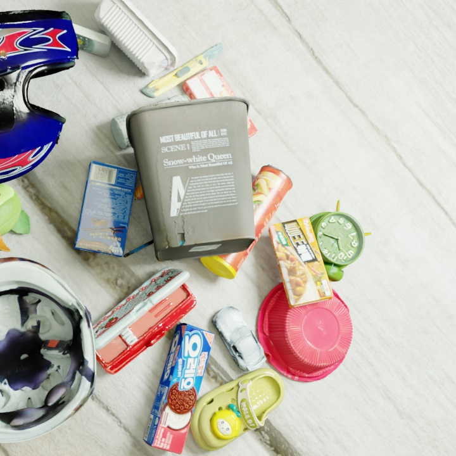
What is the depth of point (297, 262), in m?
1.02
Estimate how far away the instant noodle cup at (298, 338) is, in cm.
105.4
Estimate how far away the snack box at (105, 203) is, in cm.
101.2
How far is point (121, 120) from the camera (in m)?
1.02
